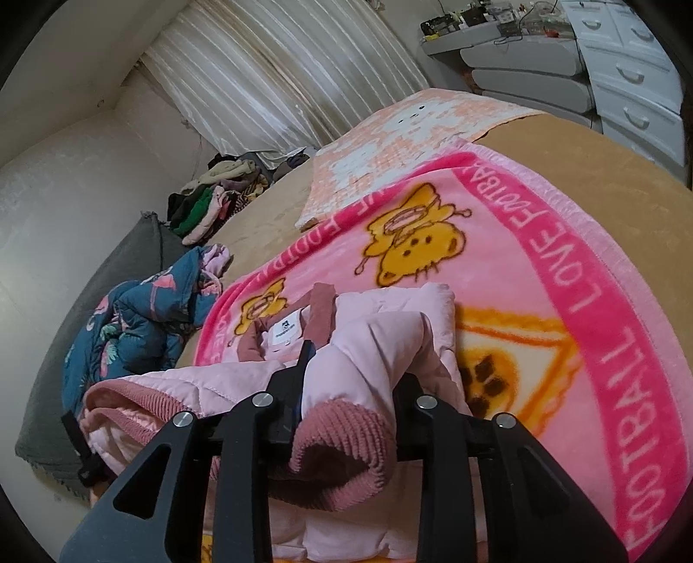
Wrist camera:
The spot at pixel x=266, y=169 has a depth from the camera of 2.39 m.
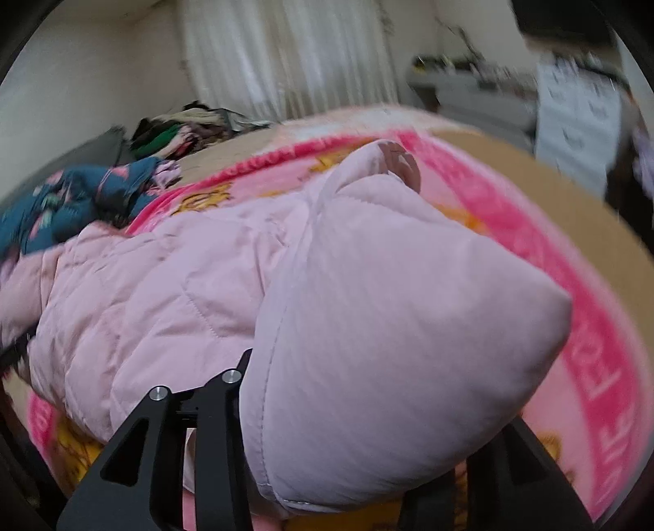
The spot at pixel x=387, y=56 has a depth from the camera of 1.89 m.
